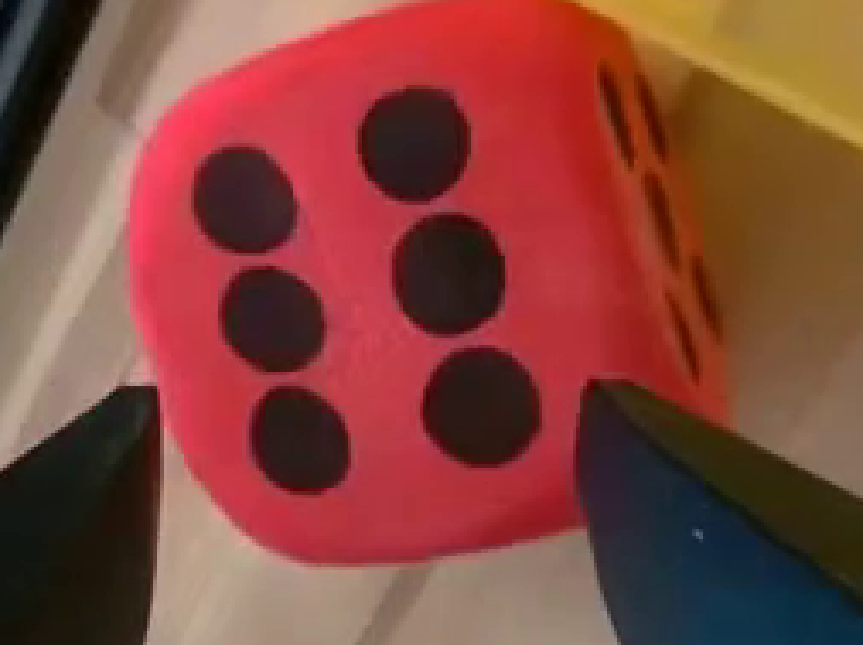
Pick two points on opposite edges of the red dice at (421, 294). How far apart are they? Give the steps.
Actual span ~ 7.5 cm
Edges: (339, 29), (500, 544)
Span in the image = sqrt((500 - 339)**2 + (544 - 29)**2) = 540 px
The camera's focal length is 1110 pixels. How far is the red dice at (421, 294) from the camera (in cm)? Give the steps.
Depth = focal length * actual span / span in the image = 1110 * 7.5 / 540 = 15.4 cm
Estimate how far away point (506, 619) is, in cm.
23.5
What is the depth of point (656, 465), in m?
0.088
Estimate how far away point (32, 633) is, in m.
0.066
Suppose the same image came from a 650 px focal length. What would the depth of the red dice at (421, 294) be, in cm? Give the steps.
Depth = focal length * actual span / span in the image = 650 * 7.5 / 540 = 9.0 cm
